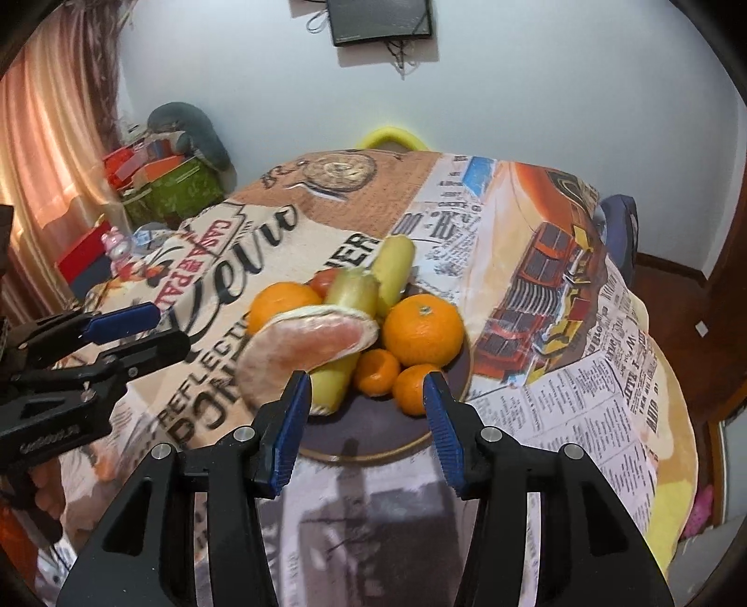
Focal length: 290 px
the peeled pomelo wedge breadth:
40 mm
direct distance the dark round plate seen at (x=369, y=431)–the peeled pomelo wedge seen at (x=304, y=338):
78 mm
